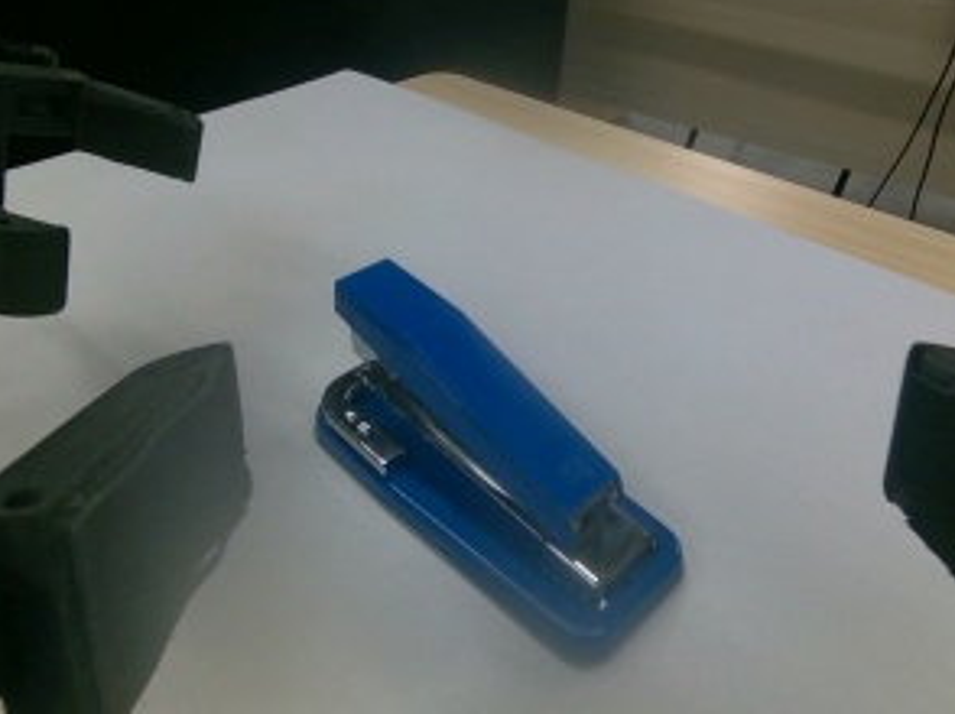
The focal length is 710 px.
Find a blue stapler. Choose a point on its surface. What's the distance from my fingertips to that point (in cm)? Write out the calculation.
Where the fingertips would meet: pixel (555, 364), depth ≈ 11.2 cm
Blue stapler: pixel (449, 436), depth ≈ 22.0 cm
Forward = object depth - fingertip depth = 22.0 - 11.2 = 10.8 cm
Right of the fingertips ≈ -2.4 cm
Down from the fingertips ≈ 2.9 cm
Straight-line distance = √(forward² + right² + down²) = √(10.8² + (-2.4)² + 2.9²) = 11.4 cm
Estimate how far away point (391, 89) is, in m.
0.55
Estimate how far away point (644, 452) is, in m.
0.25
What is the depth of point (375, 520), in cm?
22.8
